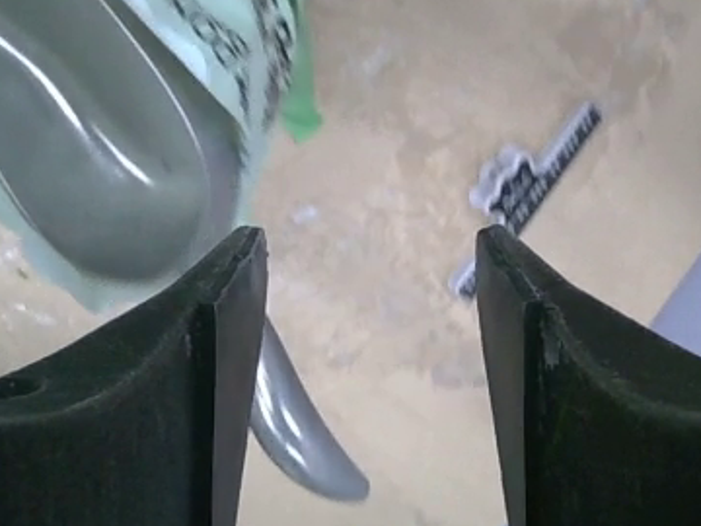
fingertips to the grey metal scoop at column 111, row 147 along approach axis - 0.056 m
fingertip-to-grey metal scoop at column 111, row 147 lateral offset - left 0.073 m
